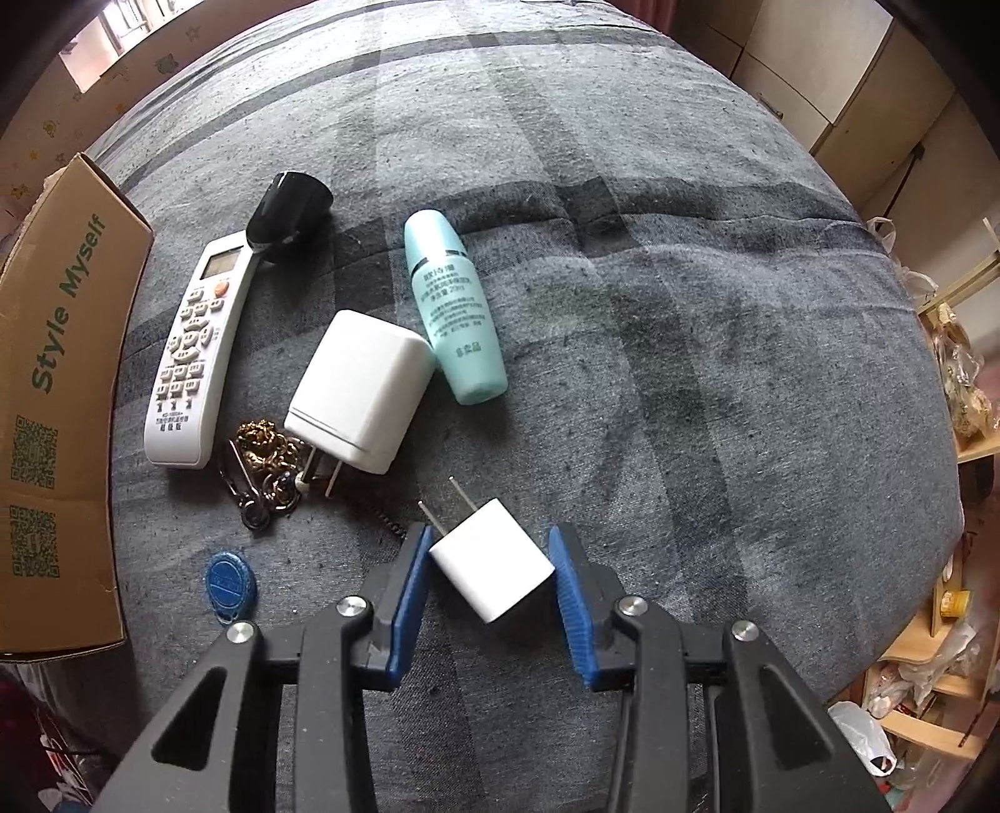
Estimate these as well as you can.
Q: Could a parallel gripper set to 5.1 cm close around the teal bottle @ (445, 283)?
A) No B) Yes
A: B) Yes
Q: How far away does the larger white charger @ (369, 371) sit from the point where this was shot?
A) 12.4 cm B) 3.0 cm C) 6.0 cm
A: A) 12.4 cm
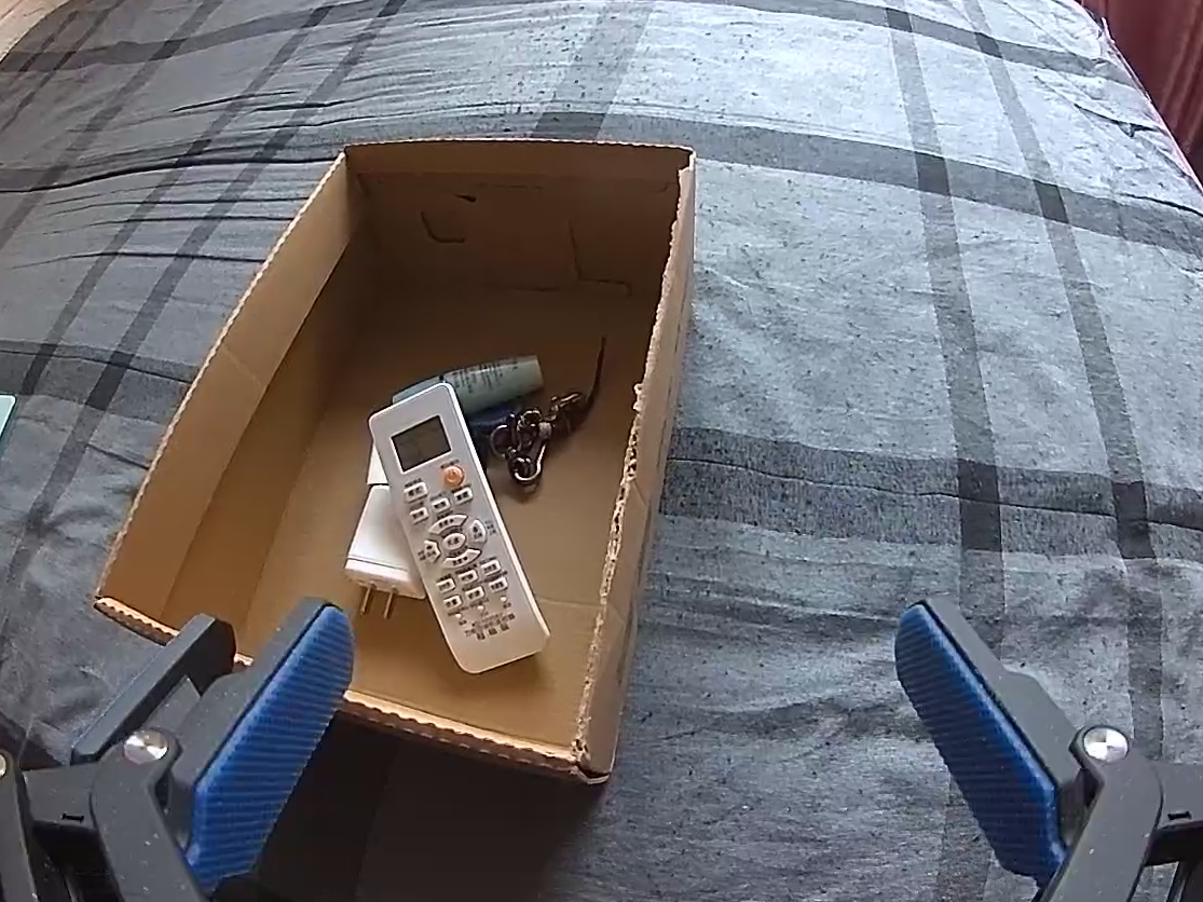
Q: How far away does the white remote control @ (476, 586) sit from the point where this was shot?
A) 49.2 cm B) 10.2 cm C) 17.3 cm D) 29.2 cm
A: D) 29.2 cm
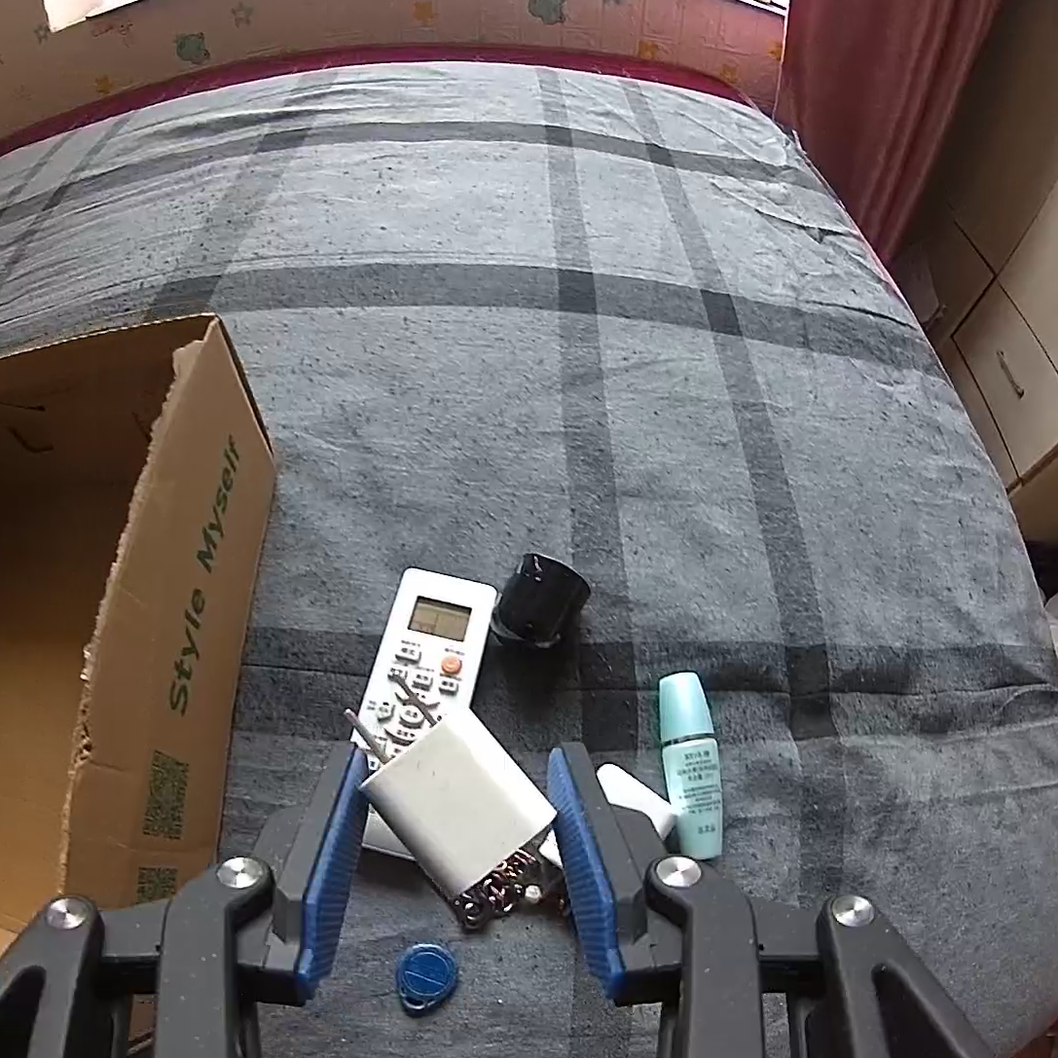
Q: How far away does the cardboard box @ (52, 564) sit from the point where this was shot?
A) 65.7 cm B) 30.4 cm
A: B) 30.4 cm
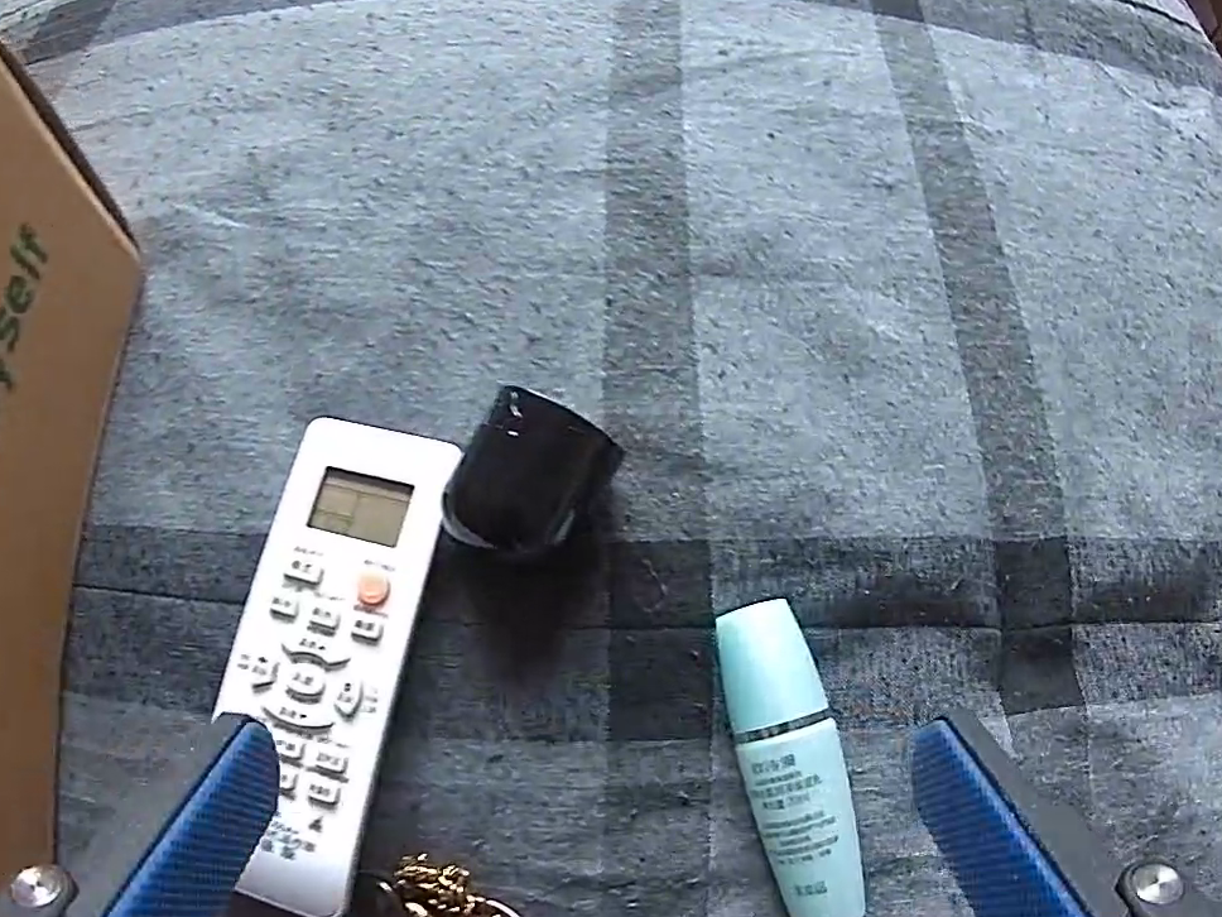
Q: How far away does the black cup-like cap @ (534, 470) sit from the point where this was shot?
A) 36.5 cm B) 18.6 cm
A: B) 18.6 cm
